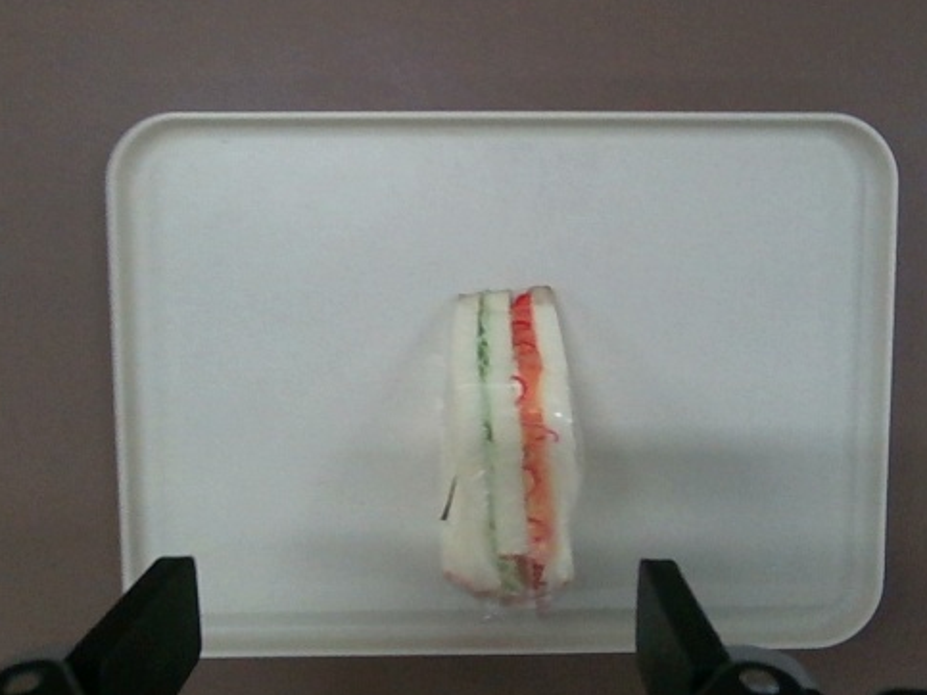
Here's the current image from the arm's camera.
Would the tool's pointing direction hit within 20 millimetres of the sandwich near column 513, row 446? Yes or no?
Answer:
no
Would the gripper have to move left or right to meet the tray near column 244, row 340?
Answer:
Left, judging by the image.
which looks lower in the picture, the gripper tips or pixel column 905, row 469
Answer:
In the picture, the gripper tips appear lower than pixel column 905, row 469.
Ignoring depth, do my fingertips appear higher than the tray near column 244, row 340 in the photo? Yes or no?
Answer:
No.
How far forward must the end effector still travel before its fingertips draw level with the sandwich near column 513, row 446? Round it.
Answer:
Approximately 14 centimetres.
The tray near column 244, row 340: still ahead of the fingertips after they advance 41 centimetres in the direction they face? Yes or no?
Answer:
no
